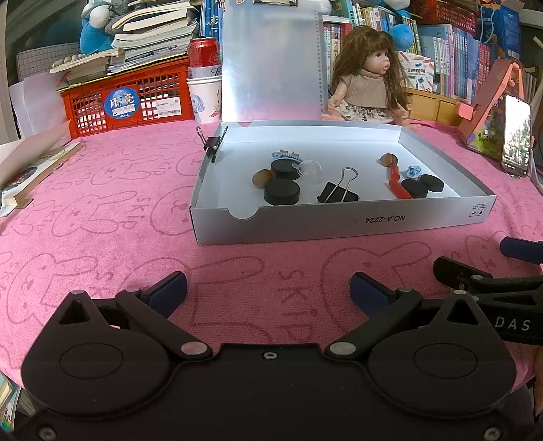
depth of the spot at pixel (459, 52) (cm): 47
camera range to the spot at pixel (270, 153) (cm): 33
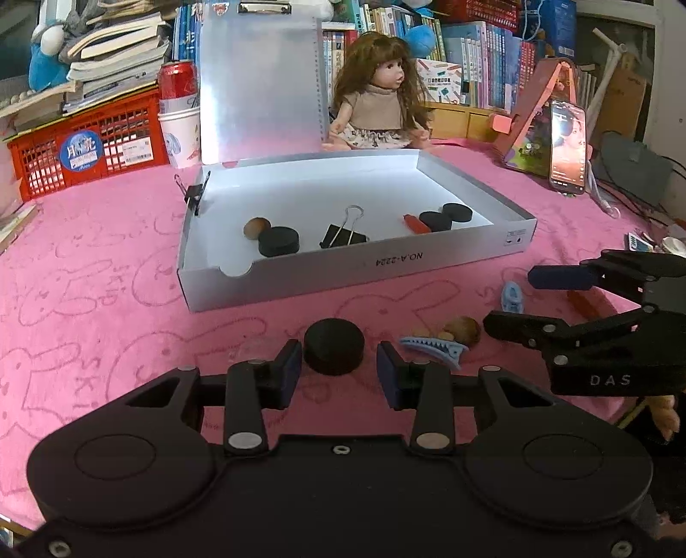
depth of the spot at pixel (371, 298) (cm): 21
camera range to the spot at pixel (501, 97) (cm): 66
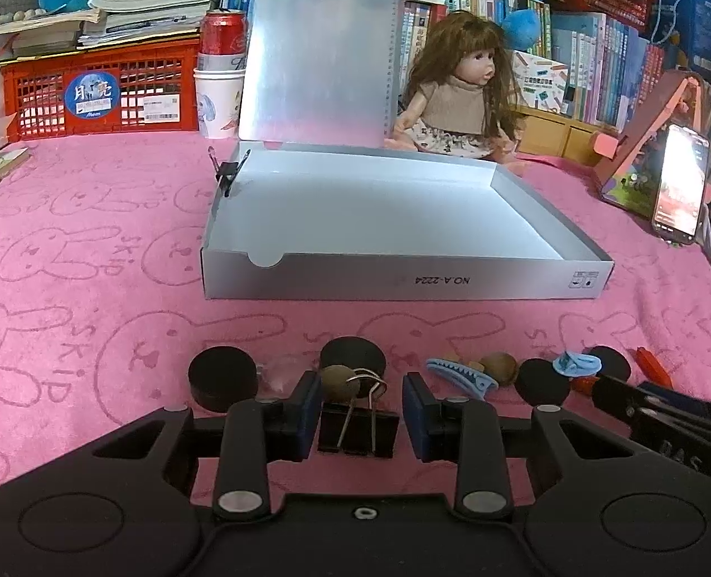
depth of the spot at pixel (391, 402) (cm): 20
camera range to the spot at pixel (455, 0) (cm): 57
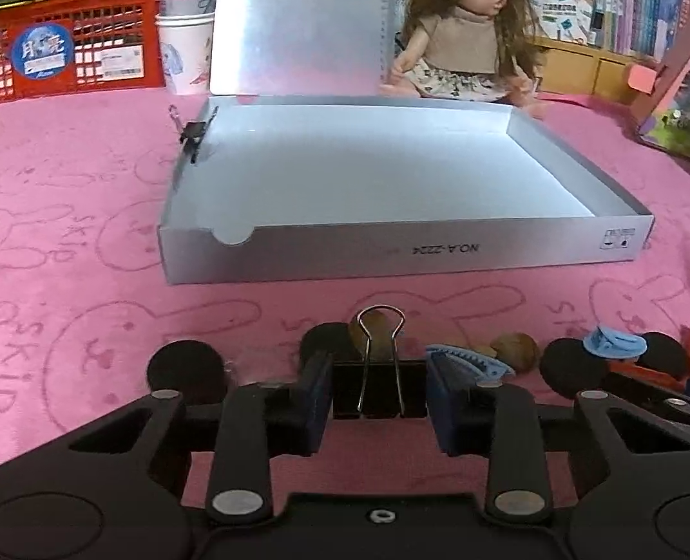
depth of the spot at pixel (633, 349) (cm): 20
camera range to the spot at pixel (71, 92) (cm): 54
